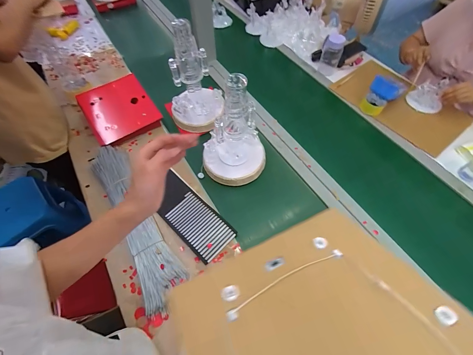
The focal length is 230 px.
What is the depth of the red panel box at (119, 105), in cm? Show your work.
Opposite edges: (88, 124), (148, 95)
True span ≈ 24.7 cm
Apparent span = sqrt((148 - 88)^2 + (124 - 95)^2) = 67 px
Depth = focal length * true span / apparent span = 230 * 24.7 / 67 = 84.8 cm
